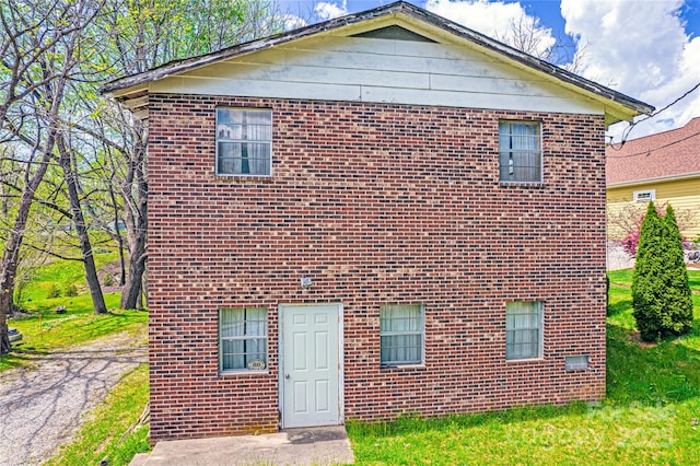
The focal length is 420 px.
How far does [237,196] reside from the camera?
6.79m

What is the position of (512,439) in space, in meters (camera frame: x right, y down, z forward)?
(2.56, 3.25, 6.56)

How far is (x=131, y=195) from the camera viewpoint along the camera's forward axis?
1712 centimetres

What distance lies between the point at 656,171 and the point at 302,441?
22.2 m

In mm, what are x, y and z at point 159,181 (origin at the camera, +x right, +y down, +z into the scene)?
(-3028, -824, 6609)

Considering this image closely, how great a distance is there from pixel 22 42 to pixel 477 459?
14982mm

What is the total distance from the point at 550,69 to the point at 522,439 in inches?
245

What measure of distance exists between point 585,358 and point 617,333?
3993mm

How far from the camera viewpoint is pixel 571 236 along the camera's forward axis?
7.69 m

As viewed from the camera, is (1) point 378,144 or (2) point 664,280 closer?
(1) point 378,144

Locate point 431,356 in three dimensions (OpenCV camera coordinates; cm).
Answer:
(142, 215, 727)

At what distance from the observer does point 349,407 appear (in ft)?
23.1

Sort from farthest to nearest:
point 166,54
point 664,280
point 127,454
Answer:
point 166,54
point 664,280
point 127,454

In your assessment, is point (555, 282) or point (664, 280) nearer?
point (555, 282)

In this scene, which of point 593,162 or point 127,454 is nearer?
point 127,454

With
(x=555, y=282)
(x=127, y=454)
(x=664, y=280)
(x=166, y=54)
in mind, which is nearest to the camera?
(x=127, y=454)

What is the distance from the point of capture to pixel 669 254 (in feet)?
32.8

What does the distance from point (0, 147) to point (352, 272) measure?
53.5ft

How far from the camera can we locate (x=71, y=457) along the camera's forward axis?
689cm

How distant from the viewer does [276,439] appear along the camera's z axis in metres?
6.58

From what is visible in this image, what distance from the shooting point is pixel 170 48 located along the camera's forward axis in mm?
15016

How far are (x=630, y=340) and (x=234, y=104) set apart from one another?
10.5 meters

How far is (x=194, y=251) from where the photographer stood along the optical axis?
6691 millimetres
